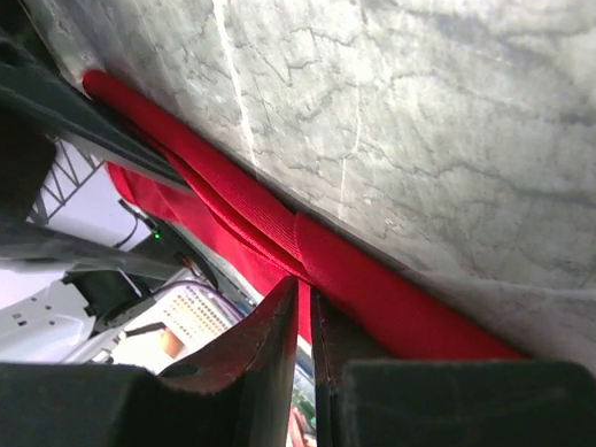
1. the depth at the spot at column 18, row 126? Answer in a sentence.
The spot at column 18, row 126 lies at roughly 19.5 centimetres from the camera.
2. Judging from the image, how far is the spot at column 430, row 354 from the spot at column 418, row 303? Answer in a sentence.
Measured in 3D, the distance from the spot at column 430, row 354 to the spot at column 418, row 303 is 1.1 centimetres.
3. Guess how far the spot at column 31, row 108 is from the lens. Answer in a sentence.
The distance between the lens and the spot at column 31, row 108 is 15.8 centimetres.
